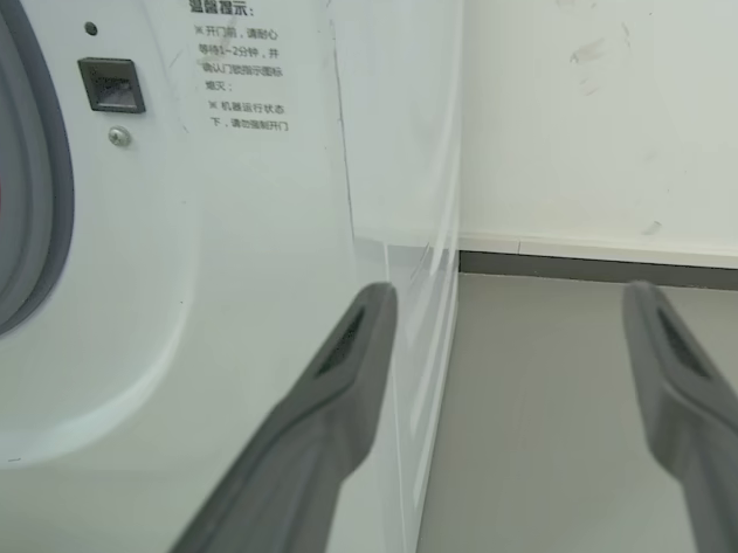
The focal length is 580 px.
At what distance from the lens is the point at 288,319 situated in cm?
29.2

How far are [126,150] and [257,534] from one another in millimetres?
246

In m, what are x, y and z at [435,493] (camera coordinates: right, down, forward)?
(0.072, 0.237, 0.634)

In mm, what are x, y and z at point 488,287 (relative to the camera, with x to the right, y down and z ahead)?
(193, 16, 936)

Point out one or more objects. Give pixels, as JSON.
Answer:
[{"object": "grey rubber ring", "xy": [42, 180]}]

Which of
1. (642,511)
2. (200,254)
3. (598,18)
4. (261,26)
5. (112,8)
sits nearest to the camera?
(261,26)

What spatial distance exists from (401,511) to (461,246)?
0.55 m

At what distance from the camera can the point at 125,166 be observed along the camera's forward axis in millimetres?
287

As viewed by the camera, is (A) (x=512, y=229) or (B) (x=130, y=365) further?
(A) (x=512, y=229)

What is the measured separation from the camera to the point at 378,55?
10.45 inches

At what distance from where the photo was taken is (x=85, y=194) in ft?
0.99

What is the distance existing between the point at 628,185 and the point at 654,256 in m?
0.13

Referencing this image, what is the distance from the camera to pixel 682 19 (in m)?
0.68

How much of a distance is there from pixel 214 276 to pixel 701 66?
719mm

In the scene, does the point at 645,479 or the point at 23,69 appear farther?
the point at 645,479

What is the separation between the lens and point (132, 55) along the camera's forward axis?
0.835 ft

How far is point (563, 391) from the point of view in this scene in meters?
0.73

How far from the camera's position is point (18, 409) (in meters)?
0.42
